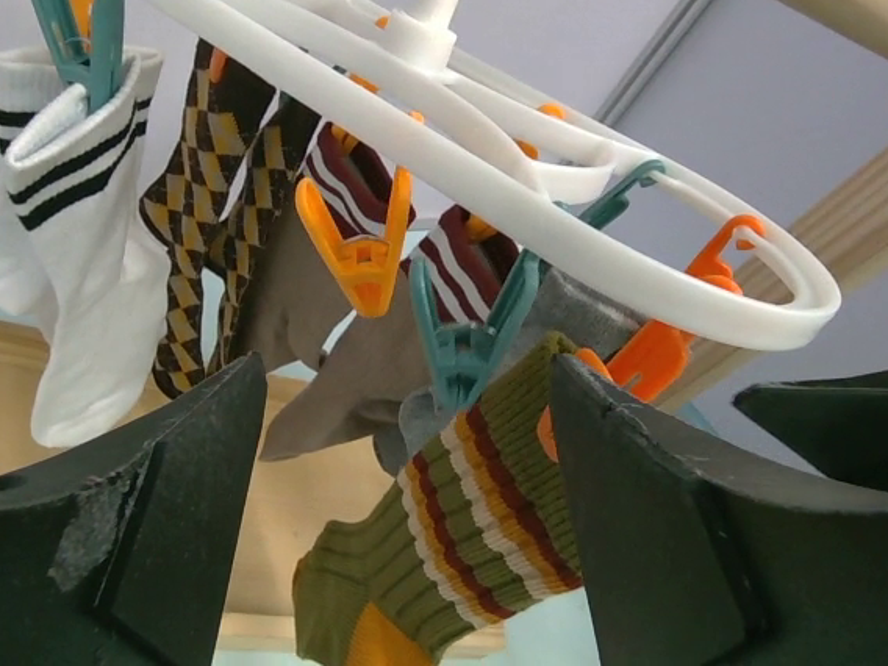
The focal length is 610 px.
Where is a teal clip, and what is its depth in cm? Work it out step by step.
Pixel: (96, 68)
Edge pixels: (46, 39), (122, 39)
Size in pixels = 122 - 46 = 76 px
Physical size ~ 2.7 cm
Distance from the camera = focal length * physical size / size in pixels = 610 * 2.7 / 76 = 21.7 cm
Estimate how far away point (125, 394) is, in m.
0.41
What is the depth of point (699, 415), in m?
0.87
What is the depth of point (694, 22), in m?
0.82
